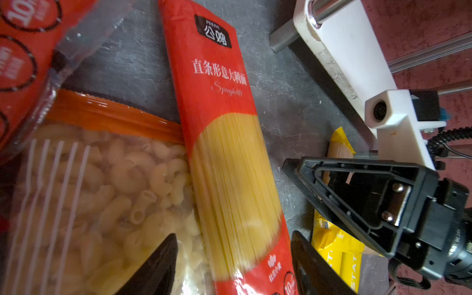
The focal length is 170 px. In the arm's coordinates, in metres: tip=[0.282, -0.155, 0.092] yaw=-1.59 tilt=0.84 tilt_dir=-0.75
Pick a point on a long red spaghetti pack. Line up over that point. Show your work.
Long red spaghetti pack: pixel (246, 239)
Going straight down, the gripper lands at: (208, 228)
Offset right in the image ≈ 0.024 m
Offset up in the image ≈ -0.010 m
Image right, in the arm's axes = (cos(yaw), sin(yaw)) = (cos(-1.59), sin(-1.59)) = (-0.019, -1.000)
Image up, in the arm's axes = (-sin(yaw), cos(yaw)) = (1.000, -0.019)
Move = offset right · image right + offset up · image up = 0.024 · (-0.019, -1.000) + (-0.010) · (1.000, -0.019) = (-0.010, -0.024) m
New position = tip + move = (0.282, -0.155) + (-0.010, -0.024) = (0.272, -0.179) m
Distance to move = √((-0.010)² + (-0.024)²) = 0.026 m
Lined up already (within 0.02 m)? 0.026 ≥ 0.02, so no
